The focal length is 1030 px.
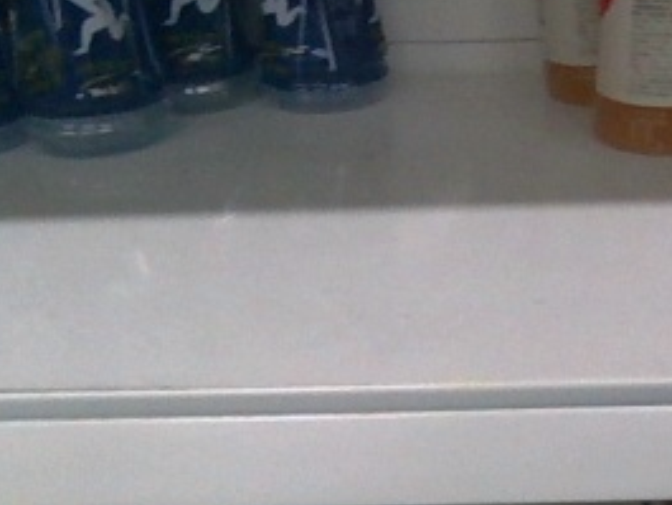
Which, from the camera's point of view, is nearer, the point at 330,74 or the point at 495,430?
the point at 495,430

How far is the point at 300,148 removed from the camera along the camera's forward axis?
503mm

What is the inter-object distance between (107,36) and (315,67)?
10.4cm

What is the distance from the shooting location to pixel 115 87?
1.633 ft

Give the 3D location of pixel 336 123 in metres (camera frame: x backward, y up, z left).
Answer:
(-0.531, 0.065, -0.001)

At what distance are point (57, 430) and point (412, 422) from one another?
106mm

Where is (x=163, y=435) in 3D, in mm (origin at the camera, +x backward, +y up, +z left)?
(-311, -55, 51)

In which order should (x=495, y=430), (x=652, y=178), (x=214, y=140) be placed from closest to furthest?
1. (x=495, y=430)
2. (x=652, y=178)
3. (x=214, y=140)

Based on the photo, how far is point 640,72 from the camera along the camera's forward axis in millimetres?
449

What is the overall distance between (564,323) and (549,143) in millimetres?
173

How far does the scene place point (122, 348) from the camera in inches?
13.35

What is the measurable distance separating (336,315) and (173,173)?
0.522 ft

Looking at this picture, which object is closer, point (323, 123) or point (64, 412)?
point (64, 412)

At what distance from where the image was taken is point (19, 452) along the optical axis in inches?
12.48

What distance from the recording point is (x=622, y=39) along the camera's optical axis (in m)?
0.448

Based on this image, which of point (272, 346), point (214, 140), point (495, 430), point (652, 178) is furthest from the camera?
point (214, 140)

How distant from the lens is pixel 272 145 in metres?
0.509

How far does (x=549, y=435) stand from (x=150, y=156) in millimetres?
273

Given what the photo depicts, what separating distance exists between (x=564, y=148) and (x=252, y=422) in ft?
0.787

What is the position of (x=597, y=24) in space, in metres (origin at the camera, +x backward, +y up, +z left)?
(-0.505, 0.113, -0.129)

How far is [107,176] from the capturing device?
0.483m

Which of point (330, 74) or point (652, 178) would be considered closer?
point (652, 178)

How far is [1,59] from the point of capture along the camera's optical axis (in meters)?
0.515
